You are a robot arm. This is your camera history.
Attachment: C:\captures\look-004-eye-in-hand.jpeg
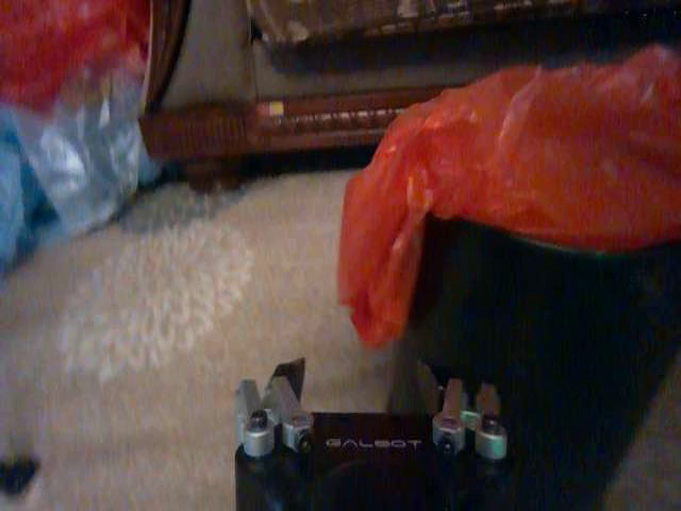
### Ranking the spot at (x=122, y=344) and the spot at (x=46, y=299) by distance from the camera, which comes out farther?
spot at (x=46, y=299)

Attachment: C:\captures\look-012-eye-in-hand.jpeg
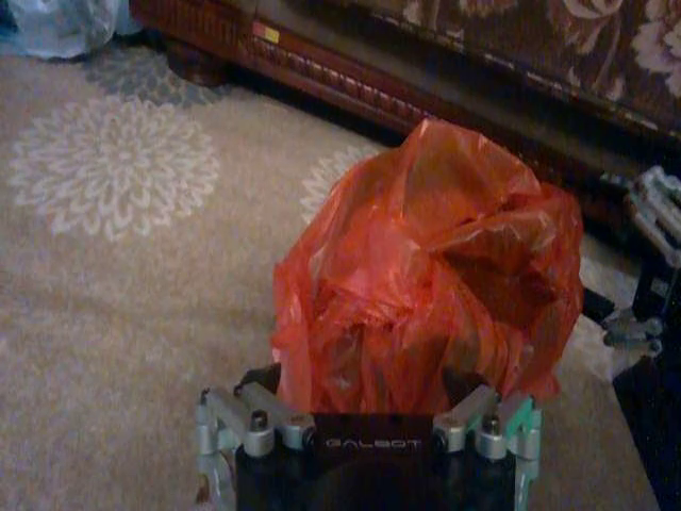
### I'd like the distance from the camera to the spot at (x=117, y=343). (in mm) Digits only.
451

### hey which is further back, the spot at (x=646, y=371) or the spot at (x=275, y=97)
spot at (x=275, y=97)

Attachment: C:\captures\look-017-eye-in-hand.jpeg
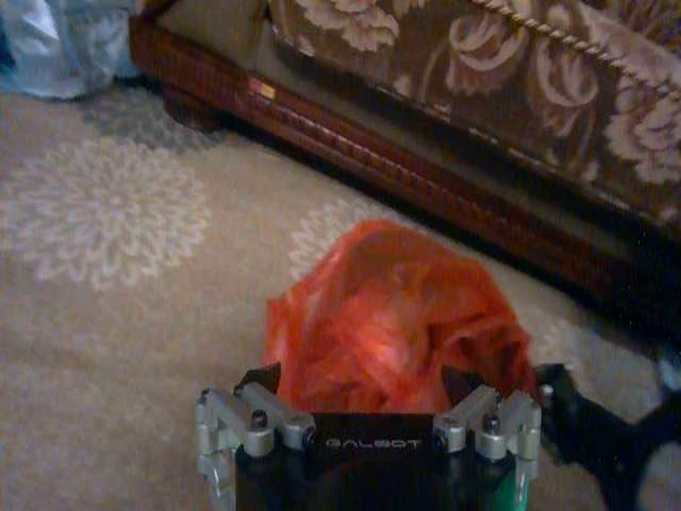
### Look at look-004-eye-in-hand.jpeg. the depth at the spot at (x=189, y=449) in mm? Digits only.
407

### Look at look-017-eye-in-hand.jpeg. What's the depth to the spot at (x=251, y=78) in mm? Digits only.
763

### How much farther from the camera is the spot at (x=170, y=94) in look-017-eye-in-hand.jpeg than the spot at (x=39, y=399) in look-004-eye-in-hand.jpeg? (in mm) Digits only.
364

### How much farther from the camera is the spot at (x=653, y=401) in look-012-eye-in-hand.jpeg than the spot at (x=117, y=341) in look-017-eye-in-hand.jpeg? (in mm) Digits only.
103

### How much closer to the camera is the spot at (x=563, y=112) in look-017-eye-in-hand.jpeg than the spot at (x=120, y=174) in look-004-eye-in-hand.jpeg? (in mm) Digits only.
131

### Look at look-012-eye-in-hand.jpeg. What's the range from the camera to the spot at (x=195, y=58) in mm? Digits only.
811

